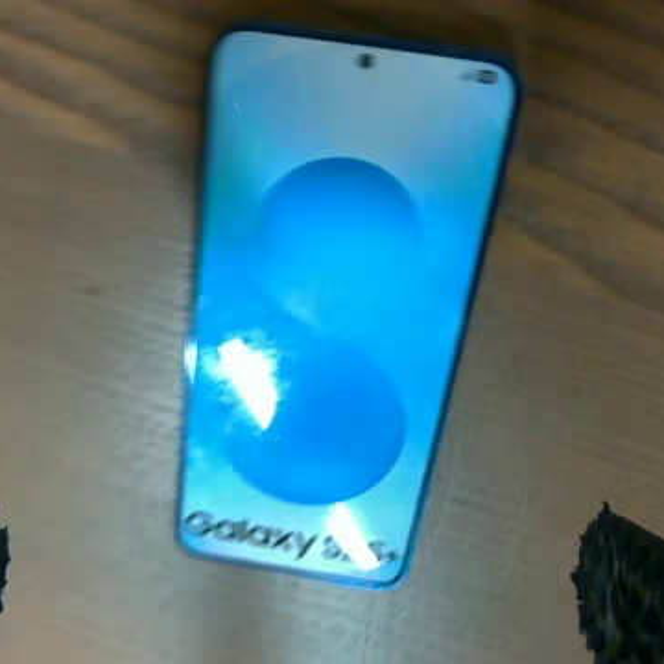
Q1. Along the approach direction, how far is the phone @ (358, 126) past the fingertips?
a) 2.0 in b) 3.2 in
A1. b) 3.2 in

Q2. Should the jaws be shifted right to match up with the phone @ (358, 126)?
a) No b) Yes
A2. b) Yes

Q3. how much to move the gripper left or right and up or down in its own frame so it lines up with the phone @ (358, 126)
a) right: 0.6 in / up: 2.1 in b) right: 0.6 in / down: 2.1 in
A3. a) right: 0.6 in / up: 2.1 in

